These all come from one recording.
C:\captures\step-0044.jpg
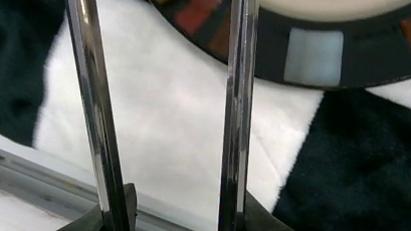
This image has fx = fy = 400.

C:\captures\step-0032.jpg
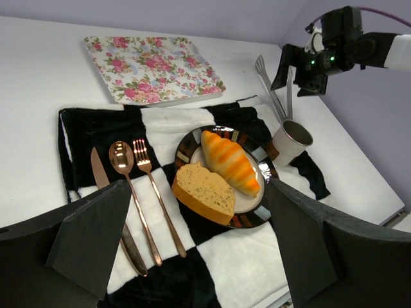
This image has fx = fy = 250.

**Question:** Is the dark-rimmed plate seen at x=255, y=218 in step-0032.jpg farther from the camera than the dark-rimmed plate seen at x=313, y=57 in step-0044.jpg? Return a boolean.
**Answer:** True

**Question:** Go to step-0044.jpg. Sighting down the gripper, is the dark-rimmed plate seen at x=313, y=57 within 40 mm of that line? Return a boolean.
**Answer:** False

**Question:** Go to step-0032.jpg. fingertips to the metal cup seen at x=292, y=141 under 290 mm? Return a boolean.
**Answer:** False

